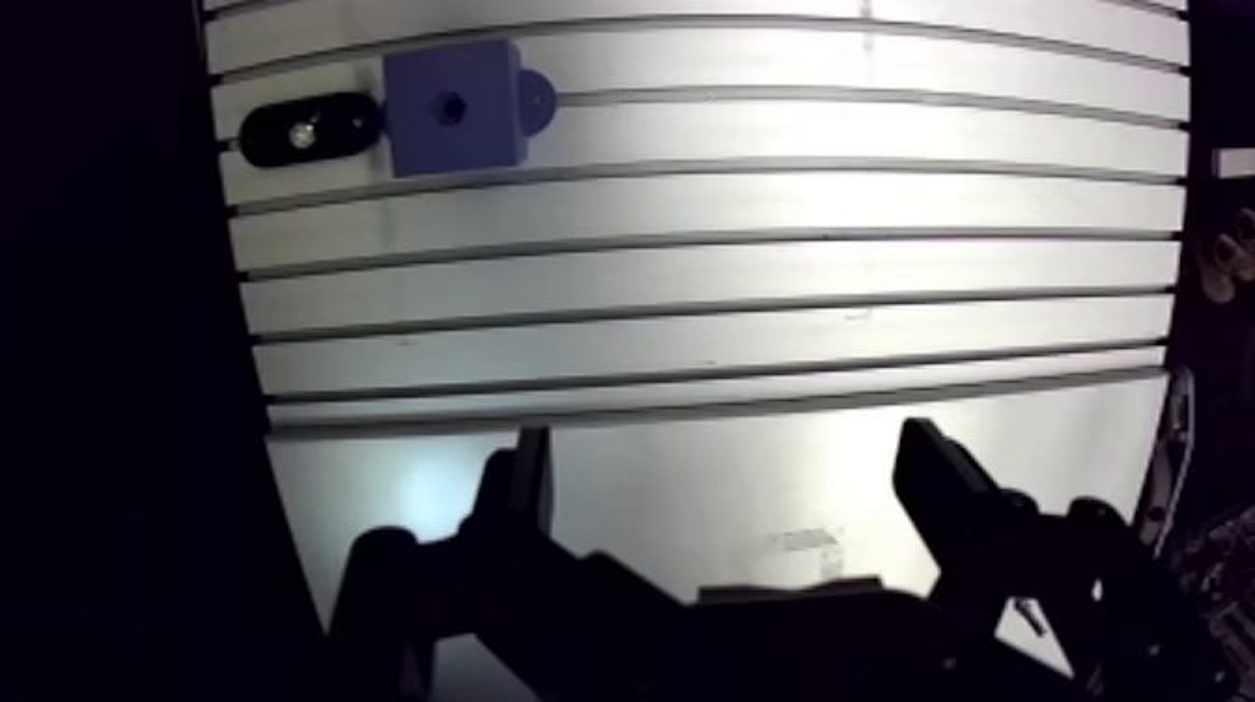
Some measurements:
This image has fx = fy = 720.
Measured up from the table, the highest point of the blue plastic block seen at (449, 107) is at 0.073 meters.
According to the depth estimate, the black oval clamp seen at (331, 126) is 0.444 meters from the camera.
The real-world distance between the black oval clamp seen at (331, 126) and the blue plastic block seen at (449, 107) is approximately 0.107 meters.
